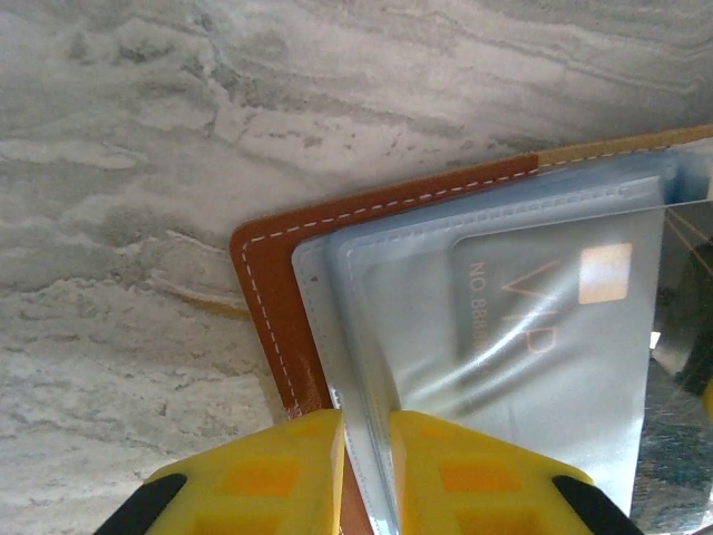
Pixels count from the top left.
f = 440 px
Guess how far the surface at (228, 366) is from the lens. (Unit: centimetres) 8.7 cm.
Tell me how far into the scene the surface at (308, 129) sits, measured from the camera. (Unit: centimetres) 7.2 cm.
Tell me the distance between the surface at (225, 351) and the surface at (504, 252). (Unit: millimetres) 57 mm.
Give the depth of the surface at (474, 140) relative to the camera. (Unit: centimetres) 8.3 cm.
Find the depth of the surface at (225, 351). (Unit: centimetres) 8.5 cm.
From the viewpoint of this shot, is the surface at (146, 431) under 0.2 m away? Yes.
